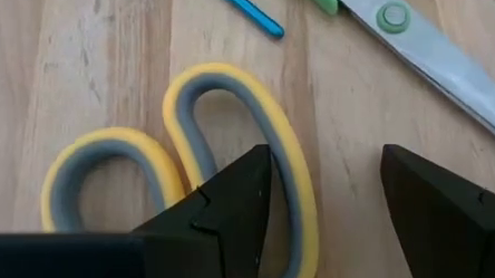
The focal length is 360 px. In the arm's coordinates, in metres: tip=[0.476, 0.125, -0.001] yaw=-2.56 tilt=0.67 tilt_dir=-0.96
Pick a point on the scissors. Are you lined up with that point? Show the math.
Scissors: pixel (116, 141)
Where the gripper would land if it went straight down: (325, 159)
Gap right in the picture ≈ -0.060 m
Gap up in the picture ≈ 0.003 m
Picture right, in the arm's axes = (cos(yaw), sin(yaw)) = (cos(-2.56), sin(-2.56)) = (-0.836, -0.549)
Picture up, in the arm's axes = (-sin(yaw), cos(yaw)) = (0.549, -0.836)
Move = gap right · picture right + gap up · picture up = -0.060 · (-0.836, -0.549) + 0.003 · (0.549, -0.836) = (0.052, 0.030) m
New position = tip + move = (0.476, 0.125) + (0.052, 0.030) = (0.528, 0.155) m
Distance to move = √(0.052² + 0.030²) = 0.060 m
Lined up (within 0.02 m)? 0.060 ≥ 0.02, so no
